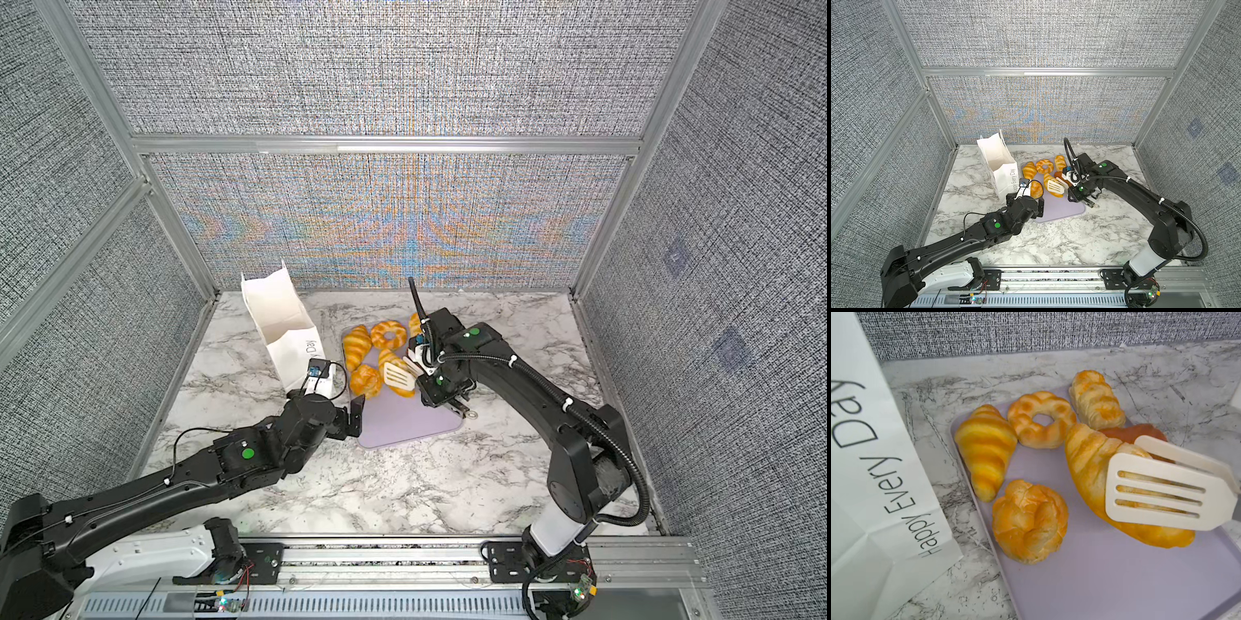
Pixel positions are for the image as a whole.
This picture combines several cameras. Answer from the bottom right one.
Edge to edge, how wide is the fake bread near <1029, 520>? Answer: 8.4 cm
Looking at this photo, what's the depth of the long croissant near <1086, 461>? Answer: 24.1 cm
